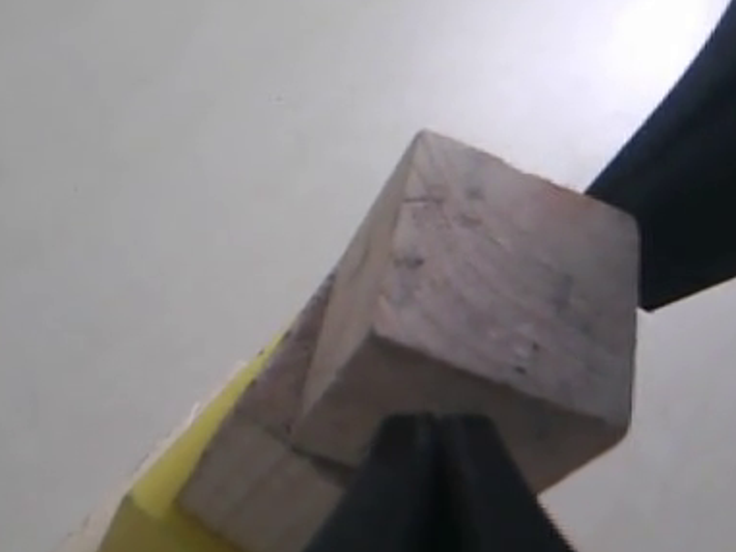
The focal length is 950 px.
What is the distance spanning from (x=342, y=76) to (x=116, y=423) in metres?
0.206

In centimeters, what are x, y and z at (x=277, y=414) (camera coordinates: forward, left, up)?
(15.2, 1.4, -2.2)

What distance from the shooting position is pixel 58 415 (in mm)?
336

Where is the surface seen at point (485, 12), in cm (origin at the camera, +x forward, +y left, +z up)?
(52.7, -6.6, 14.9)

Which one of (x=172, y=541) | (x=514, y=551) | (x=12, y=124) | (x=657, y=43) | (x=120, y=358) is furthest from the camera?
(x=657, y=43)

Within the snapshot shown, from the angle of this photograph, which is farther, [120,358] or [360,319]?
[120,358]

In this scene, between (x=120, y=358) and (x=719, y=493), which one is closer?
(x=120, y=358)

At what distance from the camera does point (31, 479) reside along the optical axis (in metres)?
0.322

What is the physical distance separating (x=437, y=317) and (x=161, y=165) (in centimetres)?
29.8

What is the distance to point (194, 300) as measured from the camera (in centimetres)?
37.5

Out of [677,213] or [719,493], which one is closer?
[677,213]

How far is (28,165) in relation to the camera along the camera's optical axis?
38.0cm

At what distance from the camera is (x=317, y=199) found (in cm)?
42.0

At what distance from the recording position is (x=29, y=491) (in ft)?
1.052

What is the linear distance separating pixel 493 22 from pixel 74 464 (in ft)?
1.079

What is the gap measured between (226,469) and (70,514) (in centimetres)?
17.4

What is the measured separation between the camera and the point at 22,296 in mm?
353

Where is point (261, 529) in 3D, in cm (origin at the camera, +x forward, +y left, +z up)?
(17.9, 1.9, -4.6)

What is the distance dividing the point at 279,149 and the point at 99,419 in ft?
0.482

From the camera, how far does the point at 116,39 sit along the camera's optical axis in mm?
427

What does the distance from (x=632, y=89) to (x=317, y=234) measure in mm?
234

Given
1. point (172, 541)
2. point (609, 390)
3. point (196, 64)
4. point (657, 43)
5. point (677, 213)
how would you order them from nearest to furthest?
point (609, 390), point (677, 213), point (172, 541), point (196, 64), point (657, 43)

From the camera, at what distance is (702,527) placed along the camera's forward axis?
0.399m
